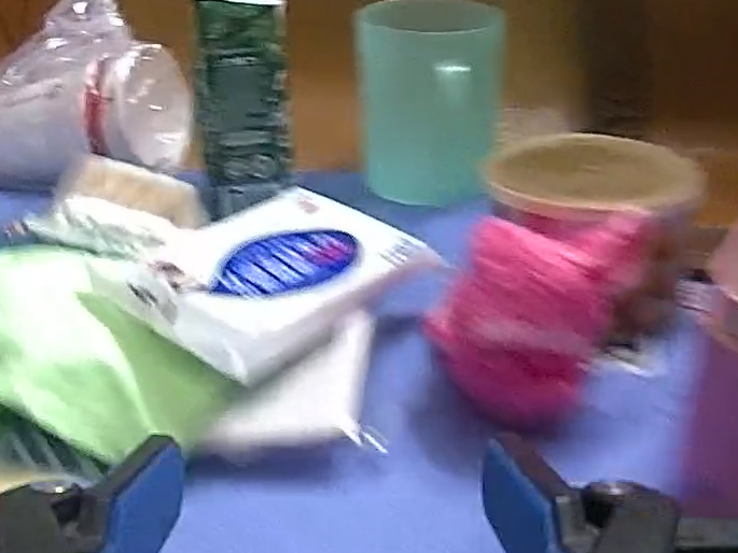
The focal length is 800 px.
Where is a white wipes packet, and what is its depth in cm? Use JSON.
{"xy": [273, 274], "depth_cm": 27.1}
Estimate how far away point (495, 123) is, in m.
0.41
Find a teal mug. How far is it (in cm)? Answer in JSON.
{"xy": [431, 96], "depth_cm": 38.9}
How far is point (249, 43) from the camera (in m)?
0.40
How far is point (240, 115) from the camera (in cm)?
40.8
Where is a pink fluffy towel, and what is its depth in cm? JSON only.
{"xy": [527, 306], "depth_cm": 21.9}
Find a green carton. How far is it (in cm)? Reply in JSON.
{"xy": [242, 86], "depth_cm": 40.3}
